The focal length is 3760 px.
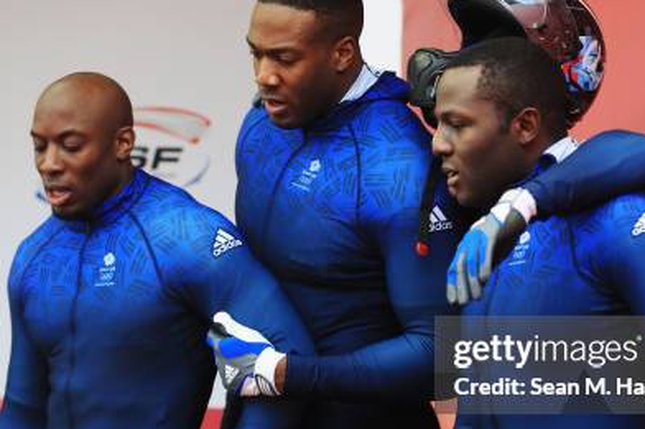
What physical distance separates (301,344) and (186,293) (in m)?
0.24

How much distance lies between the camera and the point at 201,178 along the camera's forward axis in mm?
11520

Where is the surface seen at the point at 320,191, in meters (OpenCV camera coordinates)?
(0.00, -0.04, 6.76)

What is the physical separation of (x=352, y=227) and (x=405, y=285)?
19 centimetres

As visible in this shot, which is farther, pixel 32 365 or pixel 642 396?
pixel 32 365

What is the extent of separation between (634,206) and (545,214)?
20 centimetres

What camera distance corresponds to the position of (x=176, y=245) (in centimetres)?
669

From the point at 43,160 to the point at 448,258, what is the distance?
77cm

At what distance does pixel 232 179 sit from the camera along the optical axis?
1150 centimetres

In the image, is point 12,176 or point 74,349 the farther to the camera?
point 12,176

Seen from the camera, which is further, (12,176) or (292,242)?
(12,176)

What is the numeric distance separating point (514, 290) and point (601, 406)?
0.82ft

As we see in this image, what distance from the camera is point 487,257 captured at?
5.83m

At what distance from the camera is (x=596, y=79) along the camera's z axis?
6.50 m

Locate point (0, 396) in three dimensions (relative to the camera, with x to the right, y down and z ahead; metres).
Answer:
(-1.00, 0.57, 11.74)

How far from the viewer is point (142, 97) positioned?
11.5m

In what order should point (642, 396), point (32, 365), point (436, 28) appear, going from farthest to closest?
1. point (436, 28)
2. point (32, 365)
3. point (642, 396)

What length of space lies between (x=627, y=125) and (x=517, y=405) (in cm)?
206

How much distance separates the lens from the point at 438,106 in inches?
244

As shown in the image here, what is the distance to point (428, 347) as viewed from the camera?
258 inches

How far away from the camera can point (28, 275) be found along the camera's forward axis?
6948 millimetres

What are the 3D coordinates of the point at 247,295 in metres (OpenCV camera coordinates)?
(-0.13, 0.14, 6.57)

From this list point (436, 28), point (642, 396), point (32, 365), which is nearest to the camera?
point (642, 396)
